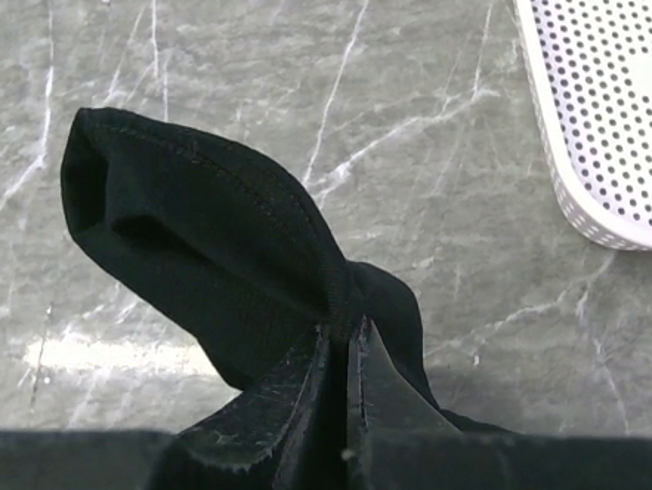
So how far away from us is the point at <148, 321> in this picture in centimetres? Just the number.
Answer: 46.4
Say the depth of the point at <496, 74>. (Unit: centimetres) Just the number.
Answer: 49.8
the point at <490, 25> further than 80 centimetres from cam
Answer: No.
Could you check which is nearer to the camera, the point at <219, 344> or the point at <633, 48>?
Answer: point at <219, 344>
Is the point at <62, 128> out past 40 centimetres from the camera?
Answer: Yes.
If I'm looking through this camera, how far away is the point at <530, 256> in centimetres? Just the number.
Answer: 44.5
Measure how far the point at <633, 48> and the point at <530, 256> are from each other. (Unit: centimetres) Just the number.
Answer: 21.1
